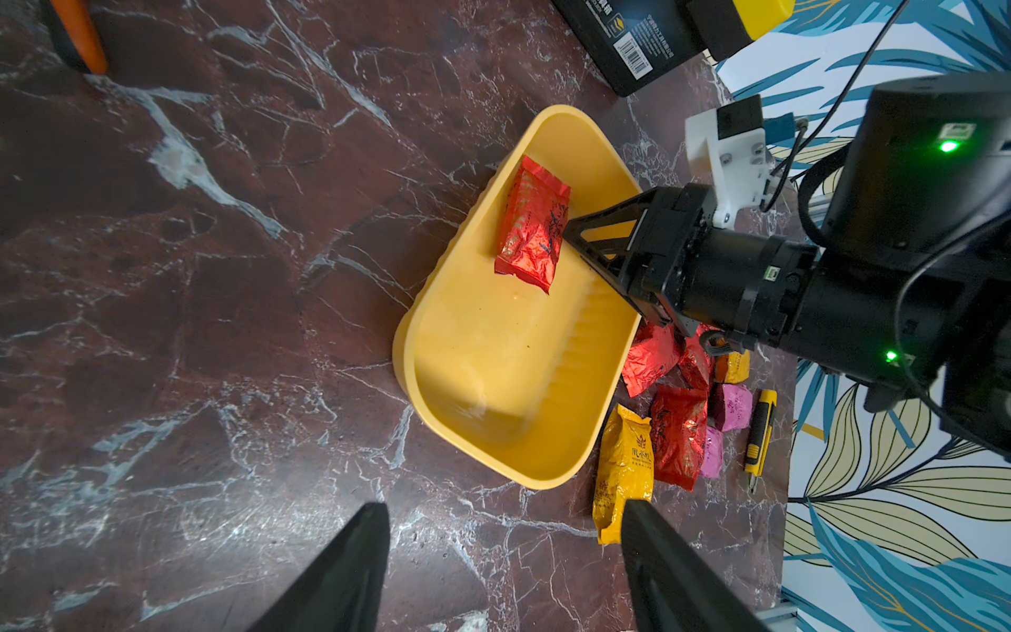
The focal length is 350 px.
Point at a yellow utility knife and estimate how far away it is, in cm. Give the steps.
Position in the image: (760, 433)
Opposite edges: (749, 492), (767, 390)
Size in the image = sqrt((767 - 749)**2 + (492 - 390)**2) = 104 px
True size ~ 15.0 cm
Depth = focal length * true size / size in the image = 350 * 15.0 / 104 = 50.5 cm
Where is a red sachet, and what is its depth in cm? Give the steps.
Position in the image: (535, 220)
Opposite edges: (504, 216), (562, 231)
Size in the image = sqrt((562 - 504)**2 + (231 - 216)**2) = 60 px
True size ~ 5.0 cm
Depth = focal length * true size / size in the image = 350 * 5.0 / 60 = 29.2 cm
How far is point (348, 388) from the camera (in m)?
0.231
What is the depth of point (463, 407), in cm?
27.2
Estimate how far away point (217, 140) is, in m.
0.198
